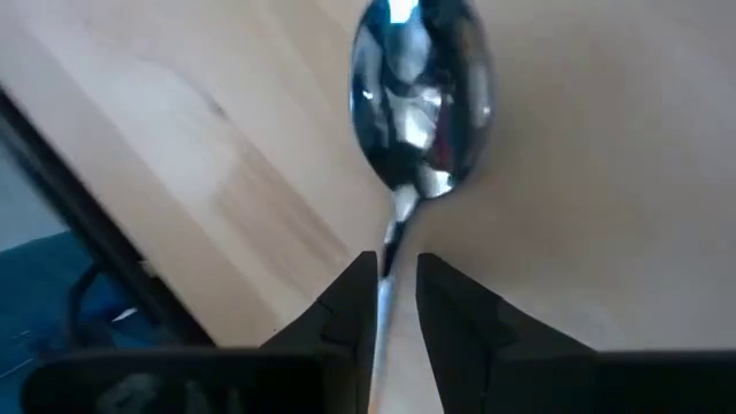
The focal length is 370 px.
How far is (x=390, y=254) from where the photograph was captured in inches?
4.19

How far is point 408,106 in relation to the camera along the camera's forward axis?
0.084 m

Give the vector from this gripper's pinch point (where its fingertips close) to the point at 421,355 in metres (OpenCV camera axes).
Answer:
(0.006, 0.027, 0.003)

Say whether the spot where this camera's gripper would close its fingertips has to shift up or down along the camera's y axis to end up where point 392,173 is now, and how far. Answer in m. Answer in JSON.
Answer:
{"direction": "up", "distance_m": 0.027}

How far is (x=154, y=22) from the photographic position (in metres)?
0.123

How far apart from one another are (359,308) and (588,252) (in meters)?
0.054

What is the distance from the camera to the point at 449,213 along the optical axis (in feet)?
0.312

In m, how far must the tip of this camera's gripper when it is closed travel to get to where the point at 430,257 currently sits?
0.014

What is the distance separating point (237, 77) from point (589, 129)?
0.319 feet

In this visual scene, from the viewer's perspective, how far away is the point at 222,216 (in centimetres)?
13.6

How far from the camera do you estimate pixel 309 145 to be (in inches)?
4.28

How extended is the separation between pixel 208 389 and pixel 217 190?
109mm

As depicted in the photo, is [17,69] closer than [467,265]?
No

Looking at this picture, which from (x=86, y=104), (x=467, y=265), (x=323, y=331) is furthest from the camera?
(x=86, y=104)

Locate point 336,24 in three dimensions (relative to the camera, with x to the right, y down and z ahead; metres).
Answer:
(-0.008, -0.047, 0.094)

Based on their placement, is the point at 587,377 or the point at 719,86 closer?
the point at 587,377

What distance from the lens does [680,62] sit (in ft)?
0.218

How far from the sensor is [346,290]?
77mm

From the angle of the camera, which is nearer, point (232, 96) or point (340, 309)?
point (340, 309)

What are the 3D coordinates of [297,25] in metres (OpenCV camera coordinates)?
(-0.019, -0.049, 0.100)

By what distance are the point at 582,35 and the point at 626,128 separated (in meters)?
0.020

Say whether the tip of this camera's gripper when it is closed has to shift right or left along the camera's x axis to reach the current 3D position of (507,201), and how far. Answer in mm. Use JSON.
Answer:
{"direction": "right", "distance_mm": 23}

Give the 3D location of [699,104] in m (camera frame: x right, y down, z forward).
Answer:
(0.061, -0.019, 0.067)

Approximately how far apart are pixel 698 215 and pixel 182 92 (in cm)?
14.6

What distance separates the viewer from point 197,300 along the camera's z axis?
158 mm

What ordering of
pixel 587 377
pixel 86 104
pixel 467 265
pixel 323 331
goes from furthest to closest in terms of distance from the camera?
1. pixel 86 104
2. pixel 467 265
3. pixel 323 331
4. pixel 587 377

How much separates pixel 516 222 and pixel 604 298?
0.026 m
